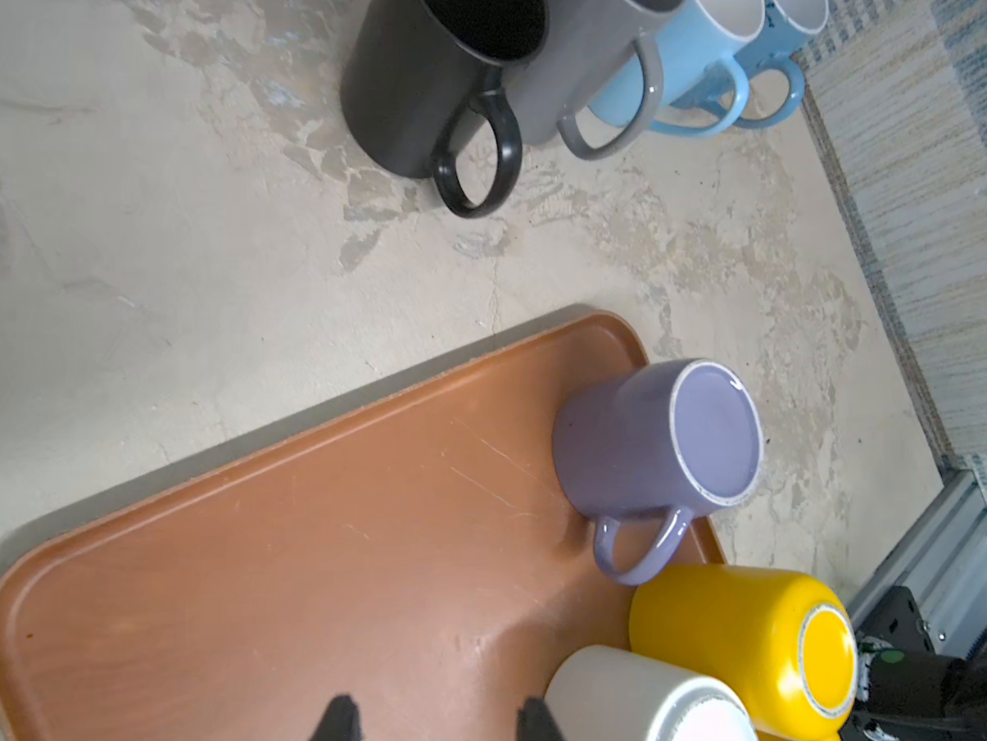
Operator: If the gripper were lined up over the purple mug at (654, 434) but meant to reach the black mug at (458, 7), which way should it shift in the image, left or right?
Robot: left
Operator: If this image were projected onto a thin translucent screen, which side of the black mug at (458, 7) would the purple mug at (654, 434) seem to be on, left or right, to someone standing beside the projector?
Robot: right
